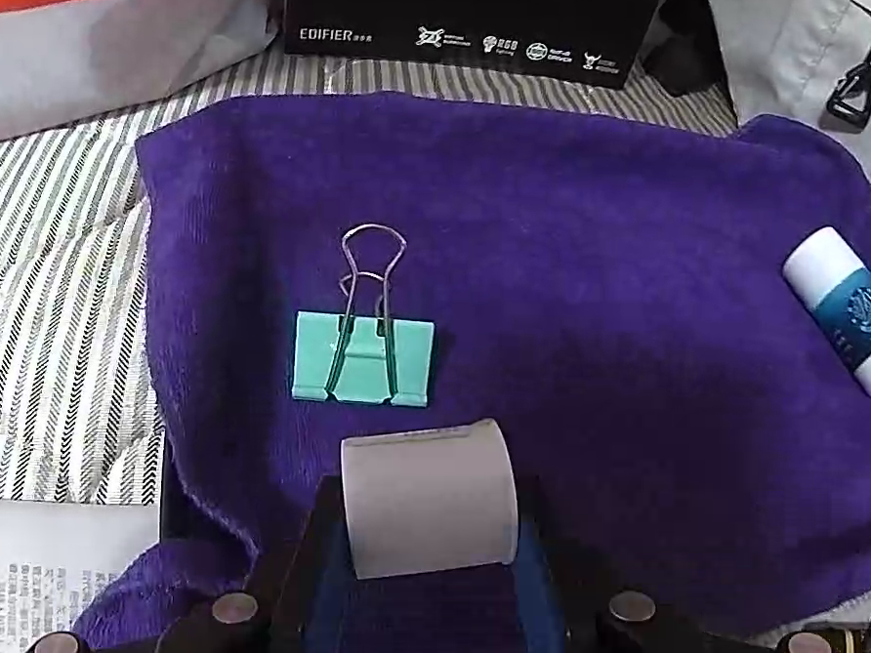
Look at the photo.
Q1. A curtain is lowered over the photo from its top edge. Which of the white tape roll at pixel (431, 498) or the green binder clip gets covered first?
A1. the green binder clip

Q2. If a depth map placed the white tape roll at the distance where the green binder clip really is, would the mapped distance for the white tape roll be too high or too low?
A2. too high

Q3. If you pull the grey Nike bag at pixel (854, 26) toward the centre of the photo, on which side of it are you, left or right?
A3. left

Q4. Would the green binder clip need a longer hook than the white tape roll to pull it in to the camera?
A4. yes

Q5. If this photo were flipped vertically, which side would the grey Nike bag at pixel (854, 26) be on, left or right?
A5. right

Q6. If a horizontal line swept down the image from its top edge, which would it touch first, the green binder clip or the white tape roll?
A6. the green binder clip

